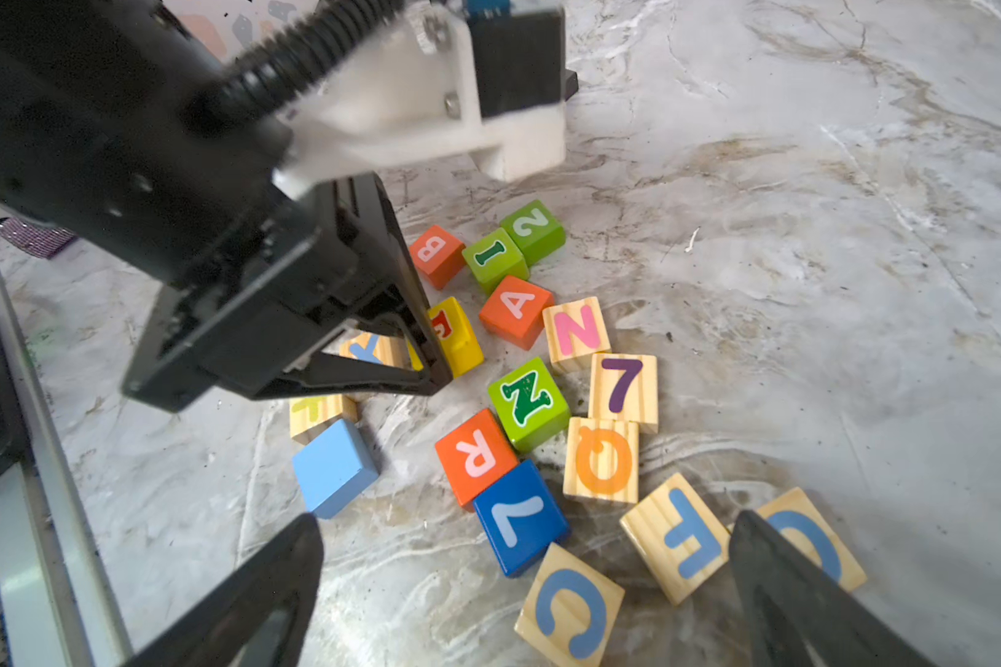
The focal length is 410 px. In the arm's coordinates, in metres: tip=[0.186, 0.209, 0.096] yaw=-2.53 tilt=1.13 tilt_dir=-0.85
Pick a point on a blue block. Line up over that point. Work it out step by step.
Blue block: pixel (521, 517)
Spot straight below the gripper: (572, 572)
Error right in the picture ≈ -0.020 m
Error up in the picture ≈ 0.017 m
Picture right, in the arm's axes = (cos(yaw), sin(yaw)) = (cos(-2.53), sin(-2.53)) = (-0.819, -0.574)
Picture up, in the arm's axes = (-sin(yaw), cos(yaw)) = (0.574, -0.819)
Move = error right × picture right + error up × picture up = -0.020 × (-0.819, -0.574) + 0.017 × (0.574, -0.819) = (0.026, -0.002) m
Goal = tip + move = (0.186, 0.209) + (0.026, -0.002) = (0.212, 0.207) m
Distance to move = √(0.026² + (-0.002)²) = 0.026 m
Lined up to begin with (within 0.02 m)? 0.026 ≥ 0.02, so no
